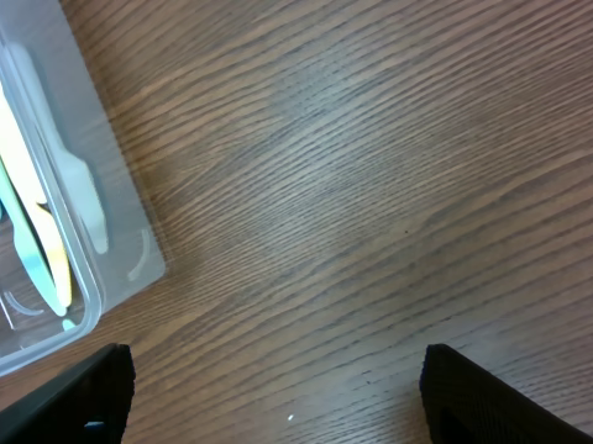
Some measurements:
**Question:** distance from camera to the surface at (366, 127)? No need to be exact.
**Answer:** Looks like 259 mm.

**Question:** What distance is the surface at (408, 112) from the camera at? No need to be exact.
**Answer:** Depth: 254 mm.

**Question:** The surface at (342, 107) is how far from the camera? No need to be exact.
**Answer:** Around 261 mm.

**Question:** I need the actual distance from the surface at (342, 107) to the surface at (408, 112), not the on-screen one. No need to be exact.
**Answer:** Estimated: 41 mm.

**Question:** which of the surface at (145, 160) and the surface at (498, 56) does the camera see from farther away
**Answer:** Looks like the surface at (145, 160).

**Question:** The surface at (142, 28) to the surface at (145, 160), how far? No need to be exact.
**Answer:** ~95 mm

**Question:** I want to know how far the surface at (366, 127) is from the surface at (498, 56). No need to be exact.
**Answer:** They're about 85 mm apart.

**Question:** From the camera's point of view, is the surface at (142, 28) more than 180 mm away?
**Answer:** Yes

